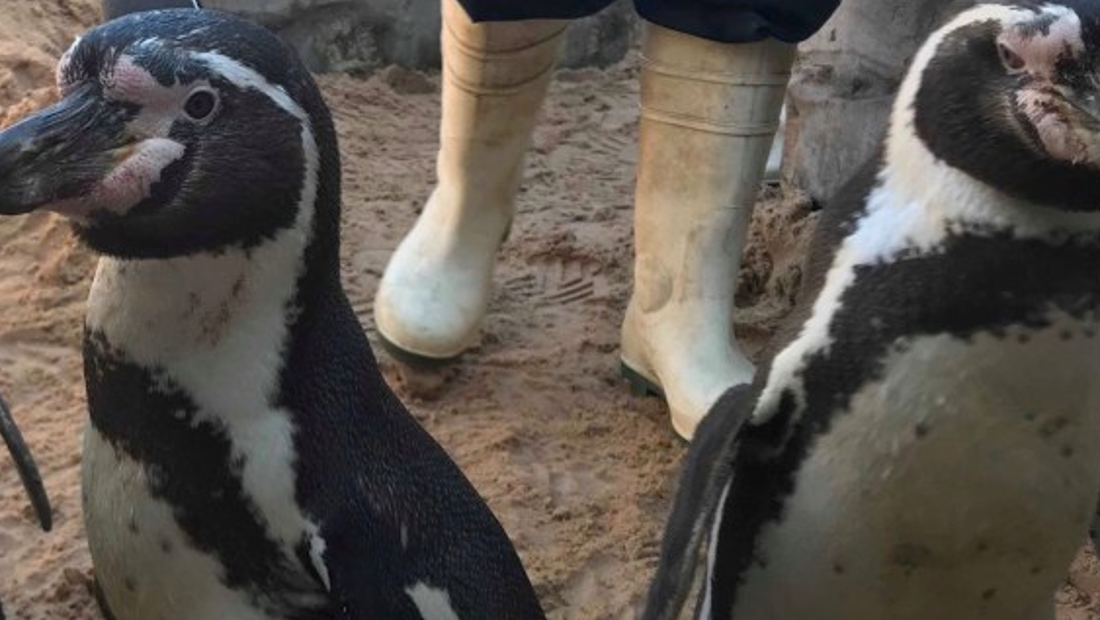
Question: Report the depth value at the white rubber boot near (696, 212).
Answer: Approx. 146.2cm.

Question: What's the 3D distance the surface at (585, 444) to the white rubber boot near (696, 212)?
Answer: Approx. 20.0cm.

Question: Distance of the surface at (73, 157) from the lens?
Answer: Approx. 82.5cm.

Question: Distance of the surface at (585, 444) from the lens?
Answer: Approx. 152.4cm.

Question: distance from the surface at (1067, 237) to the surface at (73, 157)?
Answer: Approx. 45.8cm.

